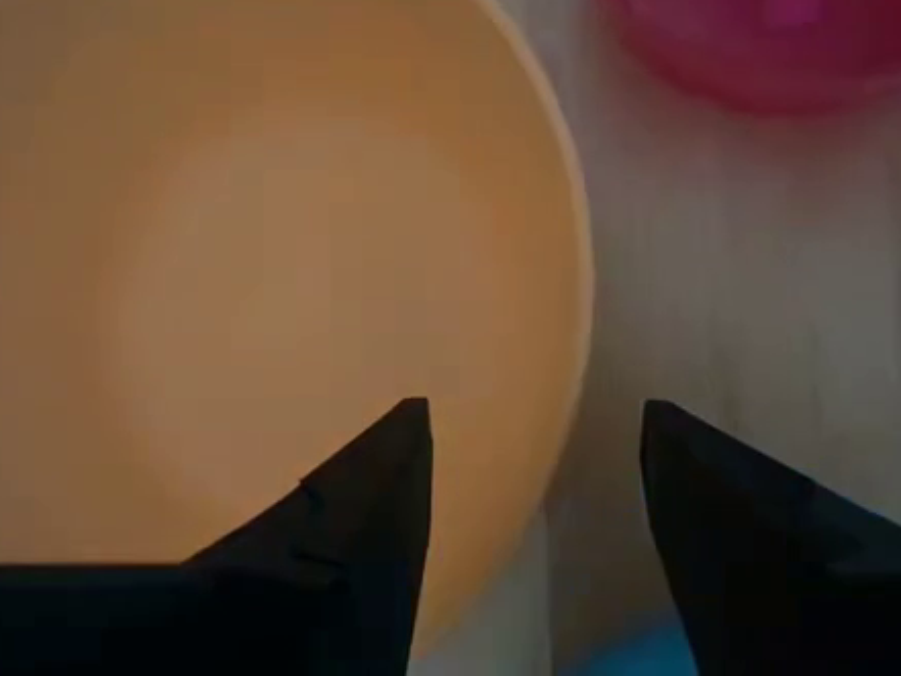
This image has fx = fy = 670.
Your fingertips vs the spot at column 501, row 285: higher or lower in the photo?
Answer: lower
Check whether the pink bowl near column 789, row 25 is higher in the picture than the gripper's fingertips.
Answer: yep
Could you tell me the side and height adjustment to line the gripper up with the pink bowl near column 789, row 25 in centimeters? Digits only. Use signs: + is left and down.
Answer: (-7.0, -6.4)
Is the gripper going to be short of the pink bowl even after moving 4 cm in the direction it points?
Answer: yep
